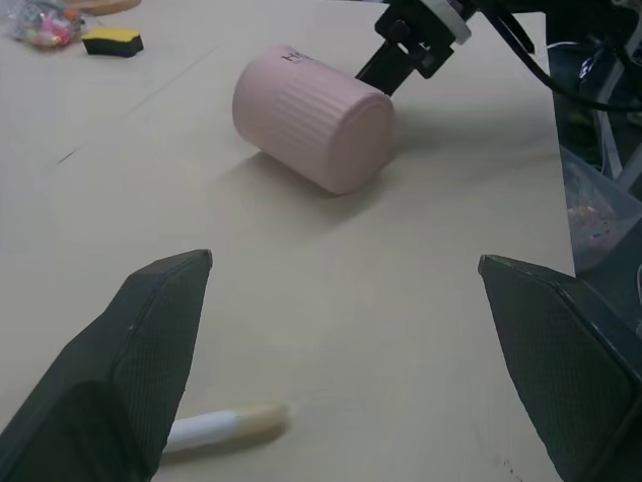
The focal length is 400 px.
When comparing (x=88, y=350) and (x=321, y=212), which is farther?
(x=321, y=212)

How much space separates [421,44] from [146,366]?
11.72 inches

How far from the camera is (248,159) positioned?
0.34m

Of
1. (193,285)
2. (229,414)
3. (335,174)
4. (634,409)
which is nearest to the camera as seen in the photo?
(634,409)

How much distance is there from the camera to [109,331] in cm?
6.2

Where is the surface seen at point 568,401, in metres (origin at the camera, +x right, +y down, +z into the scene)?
(0.042, 0.027, 0.068)

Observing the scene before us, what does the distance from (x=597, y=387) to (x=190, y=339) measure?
0.248 ft

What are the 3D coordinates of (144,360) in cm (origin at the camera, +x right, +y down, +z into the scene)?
(-2.8, 1.9, 6.3)

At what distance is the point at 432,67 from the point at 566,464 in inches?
11.48

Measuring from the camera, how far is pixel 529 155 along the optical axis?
334 mm

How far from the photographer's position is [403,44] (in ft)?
0.96

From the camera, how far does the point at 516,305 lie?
84 millimetres

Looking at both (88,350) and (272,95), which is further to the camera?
(272,95)

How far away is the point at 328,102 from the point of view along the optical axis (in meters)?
0.26

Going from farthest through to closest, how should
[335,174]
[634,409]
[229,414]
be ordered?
[335,174]
[229,414]
[634,409]

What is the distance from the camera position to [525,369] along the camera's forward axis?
0.08 metres

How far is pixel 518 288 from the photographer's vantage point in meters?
0.08

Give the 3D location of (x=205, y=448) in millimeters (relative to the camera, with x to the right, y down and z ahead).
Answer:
(-50, 89, 170)

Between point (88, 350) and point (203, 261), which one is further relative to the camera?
point (203, 261)

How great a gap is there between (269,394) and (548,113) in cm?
36.2

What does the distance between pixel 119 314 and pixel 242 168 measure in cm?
27.3

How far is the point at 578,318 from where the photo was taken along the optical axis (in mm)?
66

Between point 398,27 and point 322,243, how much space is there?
166 millimetres
